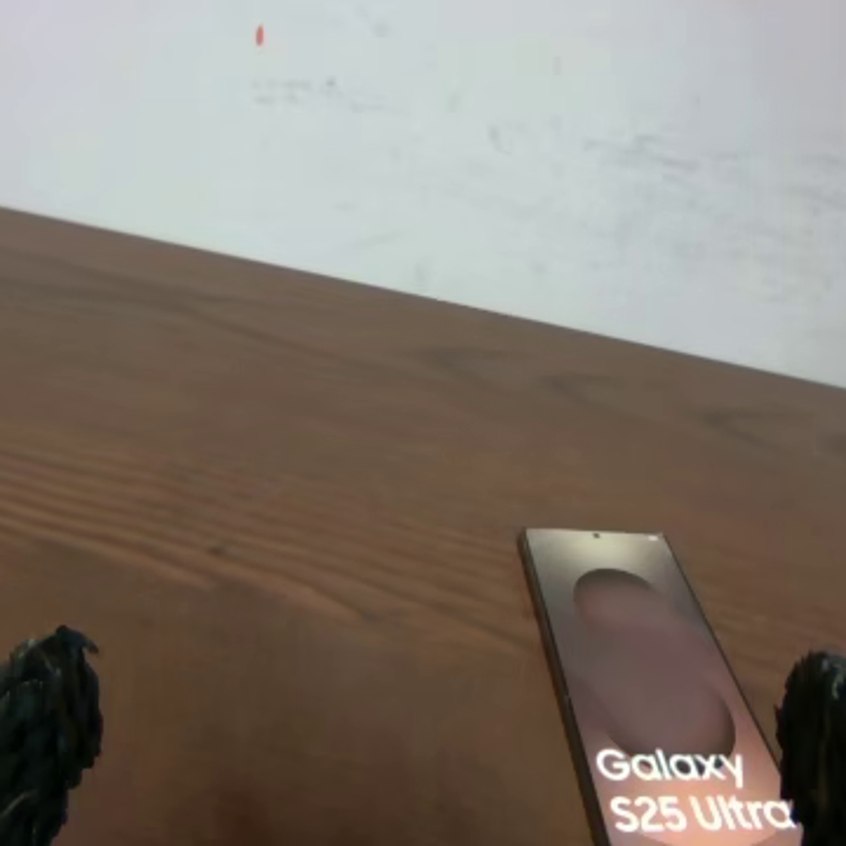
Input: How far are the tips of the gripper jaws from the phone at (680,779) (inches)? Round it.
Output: 9in.
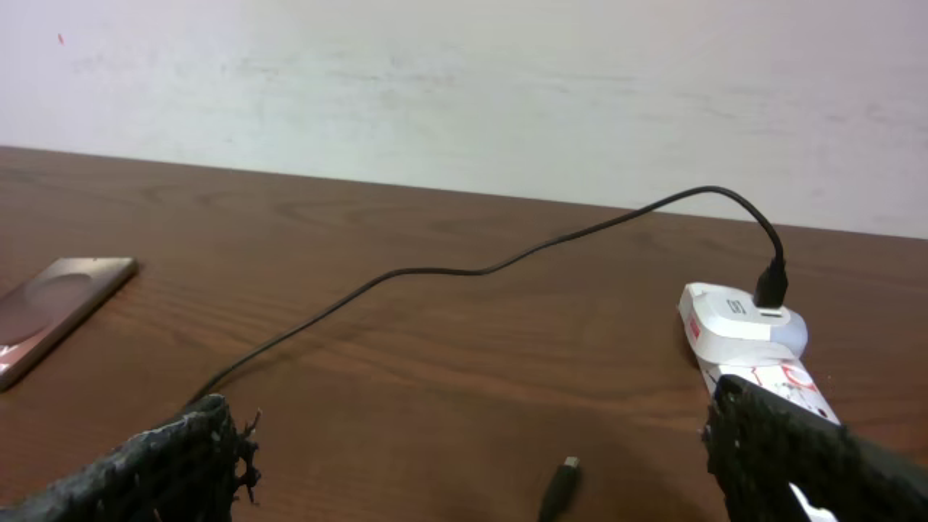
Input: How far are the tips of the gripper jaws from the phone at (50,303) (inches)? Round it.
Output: 17in.
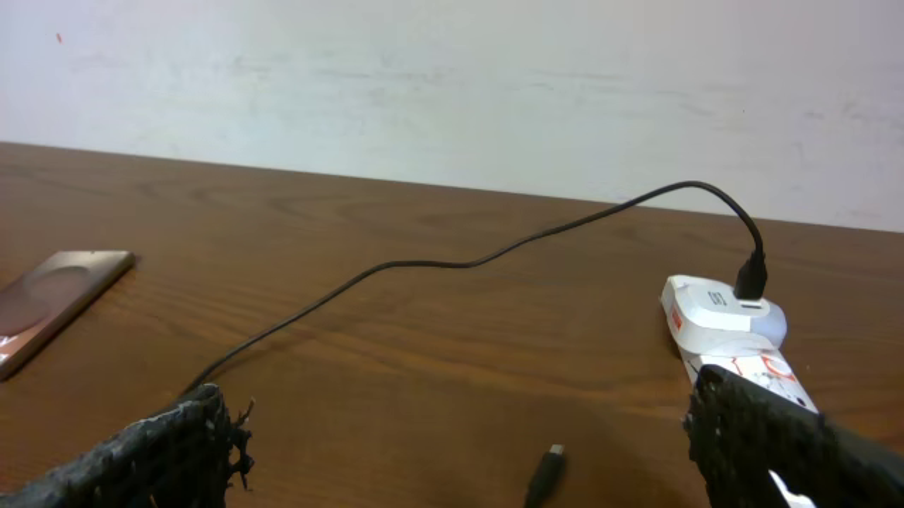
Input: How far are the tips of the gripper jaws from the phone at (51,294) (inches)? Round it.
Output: 17in.
